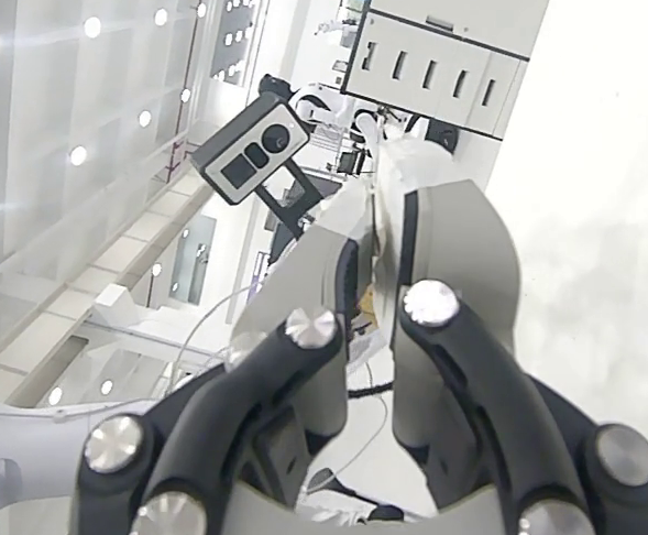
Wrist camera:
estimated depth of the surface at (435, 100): 1845 mm
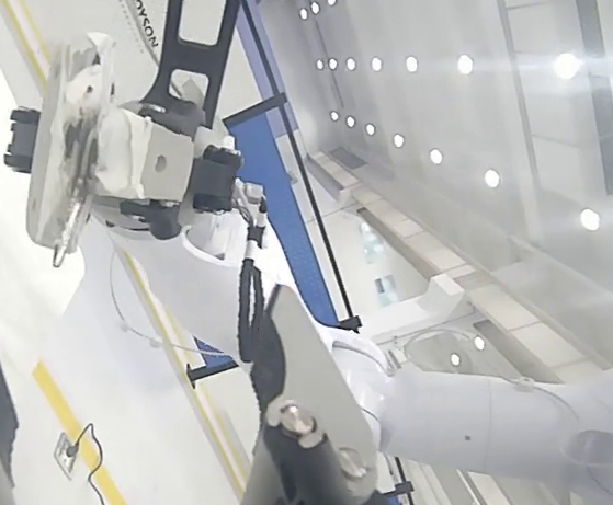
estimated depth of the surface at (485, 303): 6840 mm
